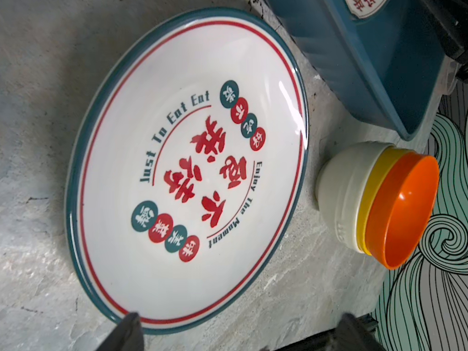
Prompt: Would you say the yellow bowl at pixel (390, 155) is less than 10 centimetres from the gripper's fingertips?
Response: no

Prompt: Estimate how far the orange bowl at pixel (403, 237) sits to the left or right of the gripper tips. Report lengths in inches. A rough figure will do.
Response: About 7 inches to the right, I think.

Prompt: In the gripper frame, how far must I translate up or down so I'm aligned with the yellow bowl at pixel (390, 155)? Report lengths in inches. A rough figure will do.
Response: It's 2 inches down in the gripper's frame.

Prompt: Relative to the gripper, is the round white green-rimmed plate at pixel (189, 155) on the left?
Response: yes

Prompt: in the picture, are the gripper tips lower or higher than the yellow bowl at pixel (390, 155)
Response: In the picture, the gripper tips appear lower than the yellow bowl at pixel (390, 155).

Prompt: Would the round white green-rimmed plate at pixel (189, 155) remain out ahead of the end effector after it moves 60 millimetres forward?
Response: yes

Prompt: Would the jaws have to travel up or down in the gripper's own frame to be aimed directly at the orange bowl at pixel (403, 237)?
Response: It's down.

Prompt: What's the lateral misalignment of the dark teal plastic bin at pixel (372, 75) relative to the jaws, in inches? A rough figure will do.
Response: Best guess: 4 inches to the right.

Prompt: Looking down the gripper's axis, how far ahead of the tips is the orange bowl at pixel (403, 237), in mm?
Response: 197 millimetres along the approach axis.

